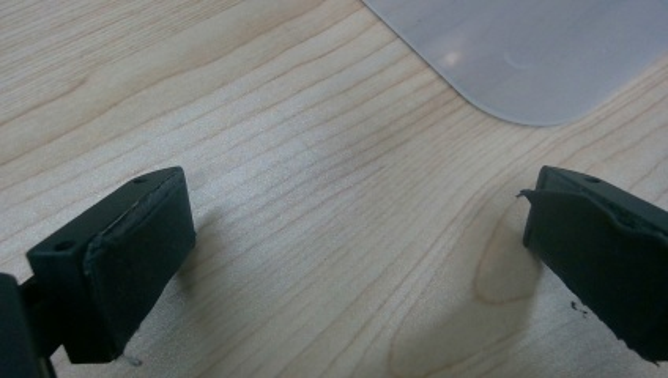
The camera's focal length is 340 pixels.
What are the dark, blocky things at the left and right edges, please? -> The gripper's fingers
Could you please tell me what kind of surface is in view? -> A light wood-grain surface
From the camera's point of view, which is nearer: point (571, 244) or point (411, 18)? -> Point (571, 244).
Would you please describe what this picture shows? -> Two dark gripper fingers are held open above a light wood-grain surface, with part of a smooth, flat grey object with a rounded corner at the top right.
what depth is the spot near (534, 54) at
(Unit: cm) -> 12.2 cm.
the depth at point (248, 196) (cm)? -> 10.2 cm.
